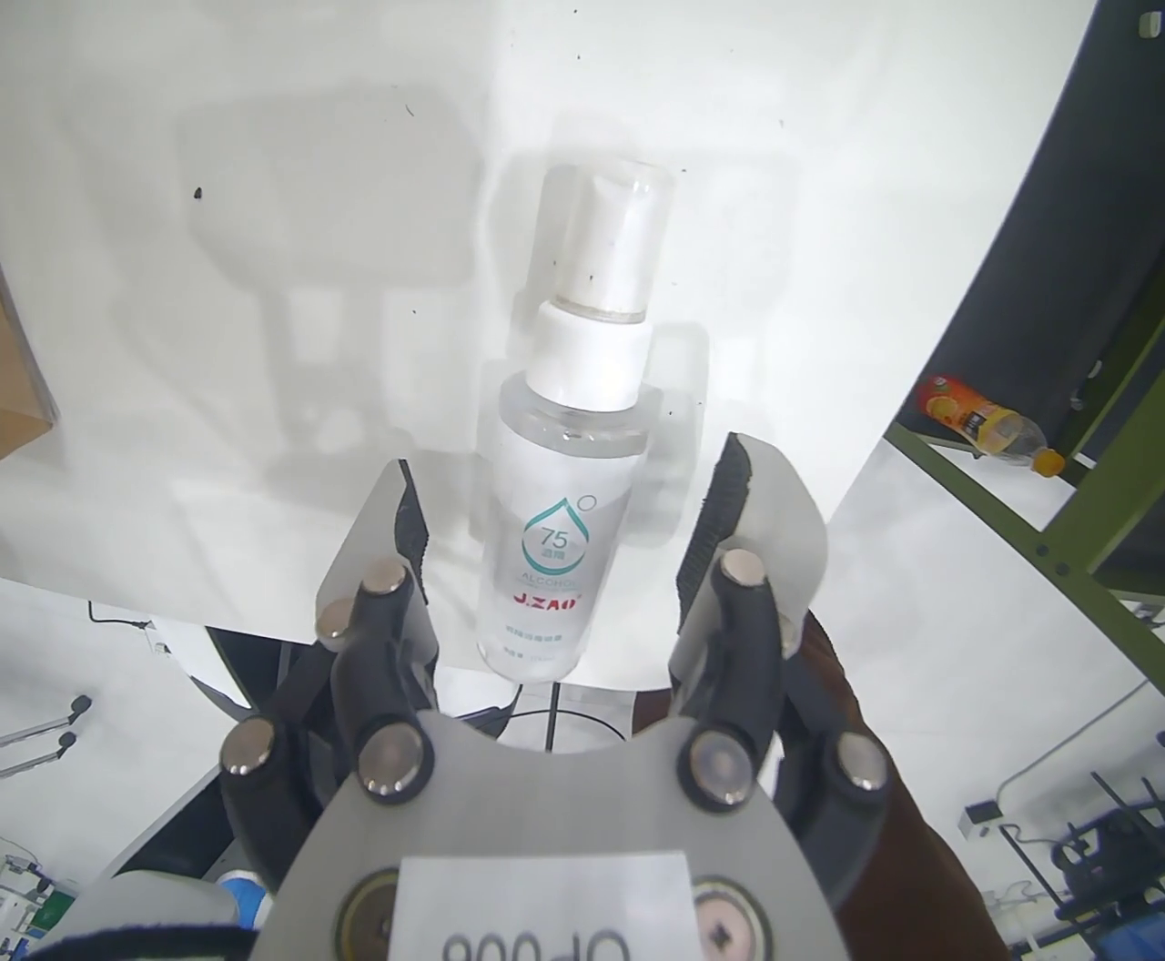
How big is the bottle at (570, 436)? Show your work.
Actual size: about 13.4 cm
Edges: (537, 681), (609, 162)
Size in pixels = sqrt((609 - 537)^2 + (681 - 162)^2) = 524 px
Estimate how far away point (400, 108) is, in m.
0.092
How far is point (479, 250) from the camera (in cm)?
10.7
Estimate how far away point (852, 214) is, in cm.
9.8
